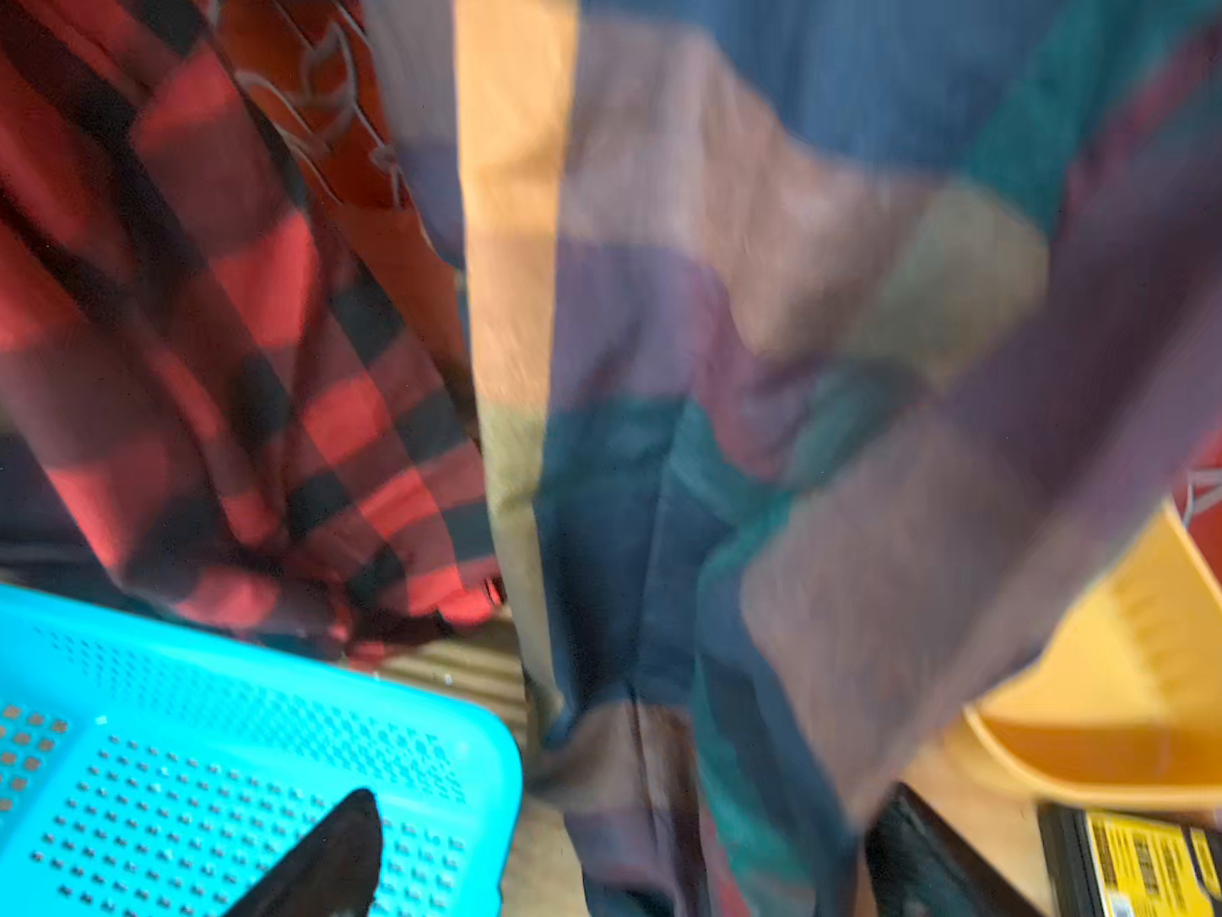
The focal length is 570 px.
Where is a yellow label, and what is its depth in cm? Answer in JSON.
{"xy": [1156, 903], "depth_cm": 28.3}
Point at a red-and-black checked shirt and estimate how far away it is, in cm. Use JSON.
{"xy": [70, 186], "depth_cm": 15.8}
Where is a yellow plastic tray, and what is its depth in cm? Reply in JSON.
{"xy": [1145, 718], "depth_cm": 34.6}
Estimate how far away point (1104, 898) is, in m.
0.286
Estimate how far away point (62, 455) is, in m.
0.170
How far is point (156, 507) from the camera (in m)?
0.203
